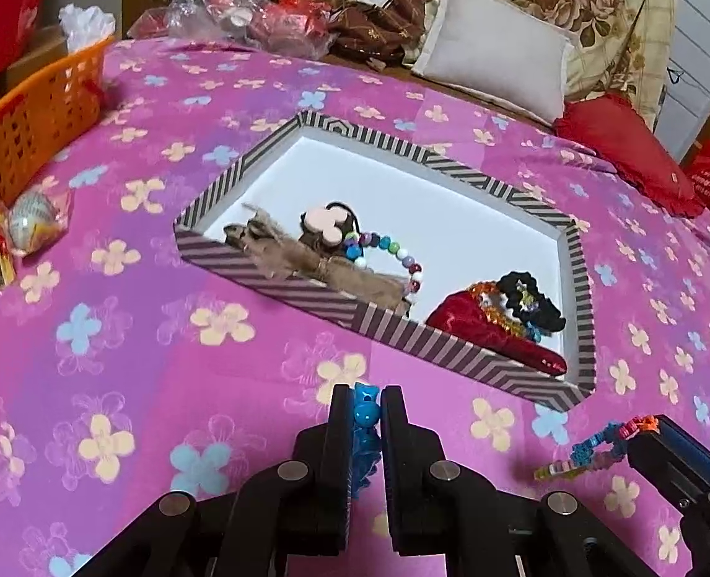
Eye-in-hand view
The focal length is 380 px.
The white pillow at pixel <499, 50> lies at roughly 78.2 cm from the camera.
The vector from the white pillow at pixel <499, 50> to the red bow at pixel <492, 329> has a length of 85.9 cm.
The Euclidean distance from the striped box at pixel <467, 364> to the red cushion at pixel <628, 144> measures 80.9 cm.
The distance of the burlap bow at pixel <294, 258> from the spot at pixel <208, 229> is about 10.6 cm.
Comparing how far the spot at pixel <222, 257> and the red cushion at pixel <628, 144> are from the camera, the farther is the red cushion at pixel <628, 144>.
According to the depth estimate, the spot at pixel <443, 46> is 79.3 cm from the camera.
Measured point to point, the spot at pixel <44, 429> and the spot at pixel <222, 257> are 17.4 cm apart.
